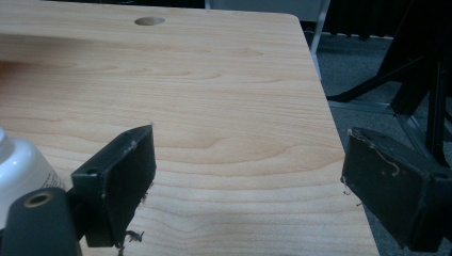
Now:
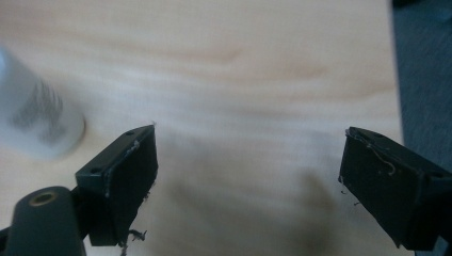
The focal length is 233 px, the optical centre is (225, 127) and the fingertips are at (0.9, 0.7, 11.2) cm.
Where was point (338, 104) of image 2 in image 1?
[302, 173]
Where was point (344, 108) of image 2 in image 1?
[308, 177]
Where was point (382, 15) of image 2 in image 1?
[323, 105]
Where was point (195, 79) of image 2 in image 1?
[182, 163]
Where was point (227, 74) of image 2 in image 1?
[209, 157]
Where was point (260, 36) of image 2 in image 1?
[233, 127]
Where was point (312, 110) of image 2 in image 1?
[282, 180]
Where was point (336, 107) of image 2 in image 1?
[301, 176]
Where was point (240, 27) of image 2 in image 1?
[216, 120]
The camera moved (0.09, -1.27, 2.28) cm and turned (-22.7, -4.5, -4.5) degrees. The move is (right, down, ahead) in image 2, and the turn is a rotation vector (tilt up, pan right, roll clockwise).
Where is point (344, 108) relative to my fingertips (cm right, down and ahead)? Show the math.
Match in image 1: (308, 177)
Lens distortion: small
Corrected for the turn = (308, 177) rotated by (22.7, 4.5, 4.5) degrees = (328, 91)
Shift in y = 91 - 108 = -17 px
Pixels from centre = 91 - 127 = -36 px
Depth = (focal length * move down - pixels from centre * move ahead) / shift = (233 * (-1.27) - (-36) * 2.28) / (-17) = (-295.91 - (-82.08)) / (-17) = -213.83 / (-17) = 12.6 cm
Right of the camera = (x - centre x) * depth / focal length = (344 - 225) * 12.6 / 233 = 6.4 cm
Down from the camera = (y - centre y) * depth / focal length = (108 - 127) * 12.6 / 233 = -1.0 cm
From the fingertips = (right, down, depth) - fingertips = (6.4, -1.0, 12.6) - (0.9, 0.7, 11.2) = (5.5, -1.7, 1.4) cm
Between the fingers? no
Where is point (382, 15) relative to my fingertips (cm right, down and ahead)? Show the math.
Match in image 1: (323, 105)
Lens distortion: small, but the shift is too small to rely on once the turn is undone
Depth ≈ 16.1 cm
Right of the camera ≈ 11.0 cm
Down from the camera ≈ -7.9 cm
From the fingertips = (right, down, depth) - fingertips = (11.0, -7.9, 16.1) - (0.9, 0.7, 11.2) = (10.1, -8.6, 4.9) cm
Between the fingers? no
